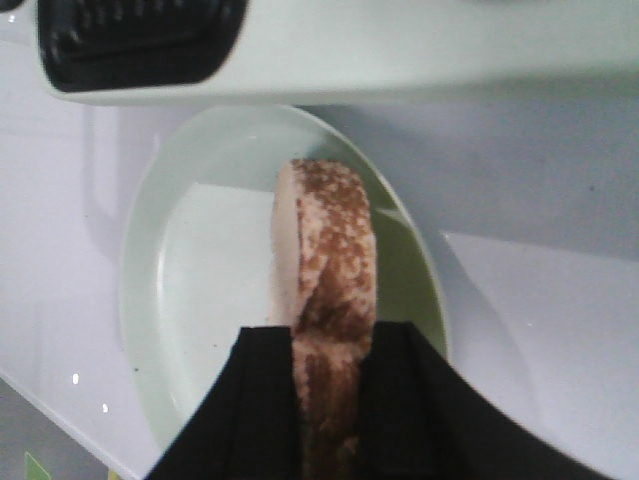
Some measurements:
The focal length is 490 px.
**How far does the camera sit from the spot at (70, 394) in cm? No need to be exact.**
35 centimetres.

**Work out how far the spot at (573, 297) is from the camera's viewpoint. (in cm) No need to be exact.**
15 centimetres.

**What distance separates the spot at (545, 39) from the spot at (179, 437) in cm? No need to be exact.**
10 centimetres.

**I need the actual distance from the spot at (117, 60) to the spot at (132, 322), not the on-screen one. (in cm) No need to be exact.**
13 centimetres.

